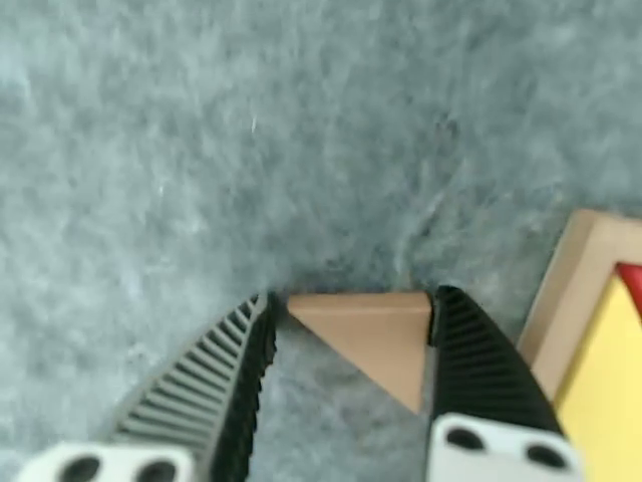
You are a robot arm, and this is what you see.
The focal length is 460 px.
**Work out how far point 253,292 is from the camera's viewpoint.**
0.105 m

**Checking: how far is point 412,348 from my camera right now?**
0.105 m

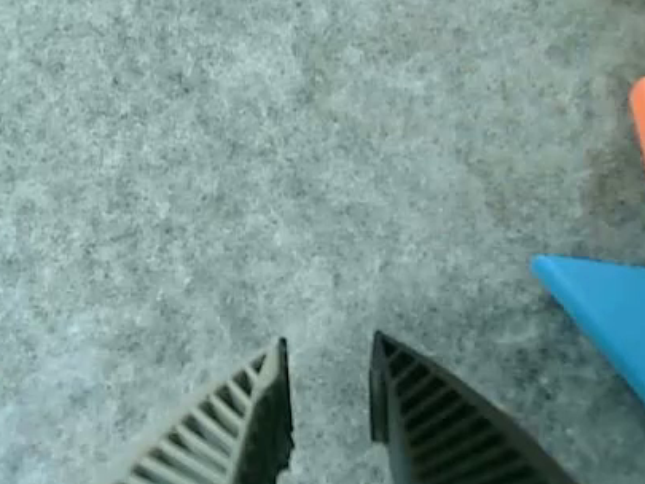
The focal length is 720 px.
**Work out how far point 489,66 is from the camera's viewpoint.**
0.136 m

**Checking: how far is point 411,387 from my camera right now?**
0.108 m

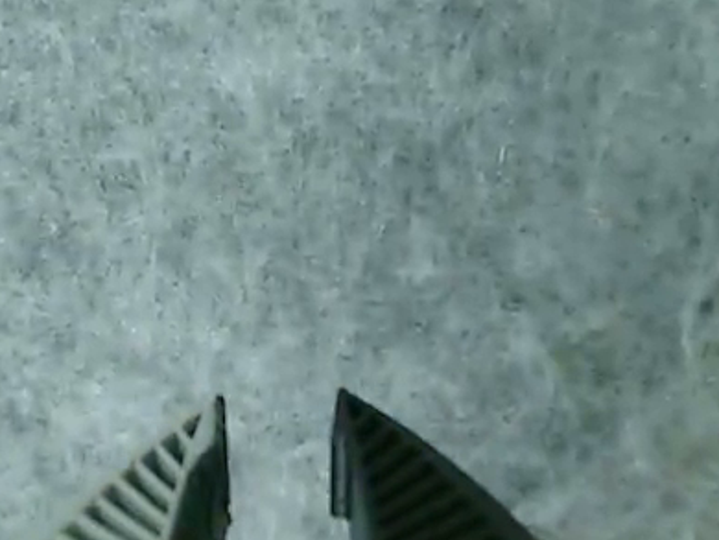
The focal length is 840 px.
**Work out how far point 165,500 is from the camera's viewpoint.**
0.100 m

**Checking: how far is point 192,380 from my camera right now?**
0.142 m

